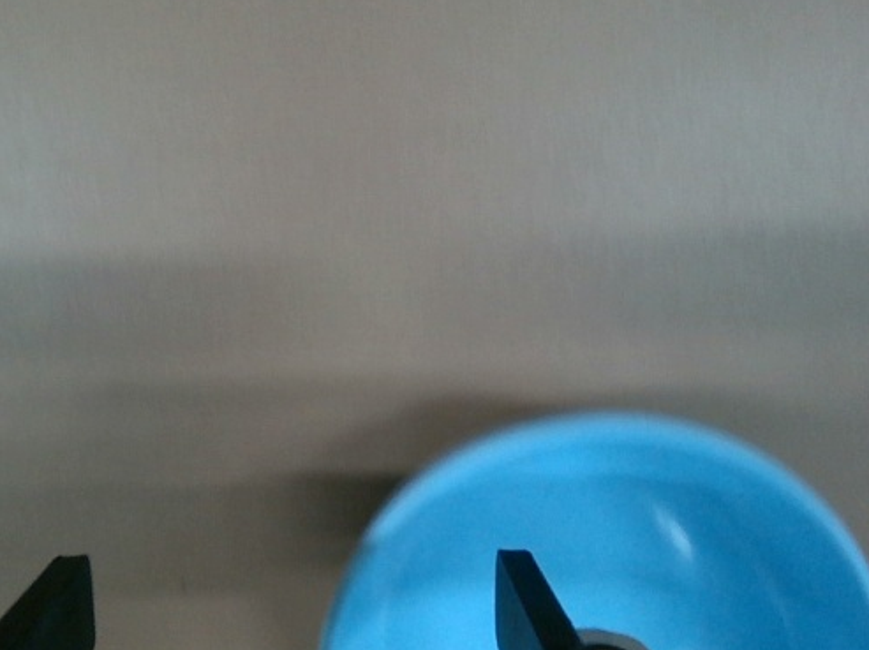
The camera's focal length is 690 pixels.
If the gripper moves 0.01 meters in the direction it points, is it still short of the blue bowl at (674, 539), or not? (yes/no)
yes
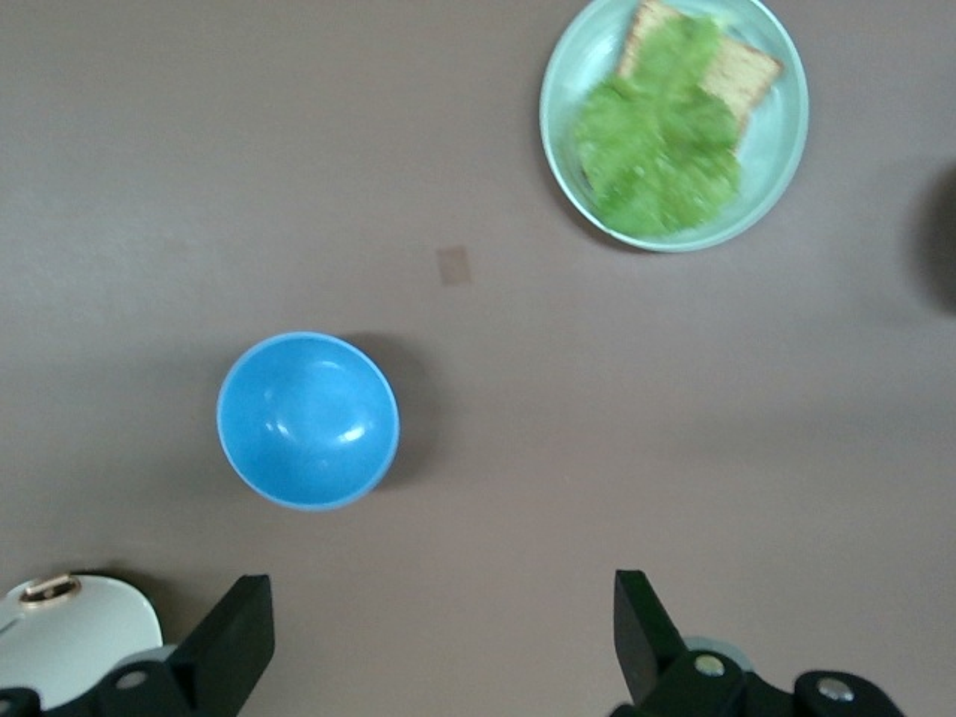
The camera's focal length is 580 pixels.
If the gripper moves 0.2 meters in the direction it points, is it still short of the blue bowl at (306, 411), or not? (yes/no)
yes
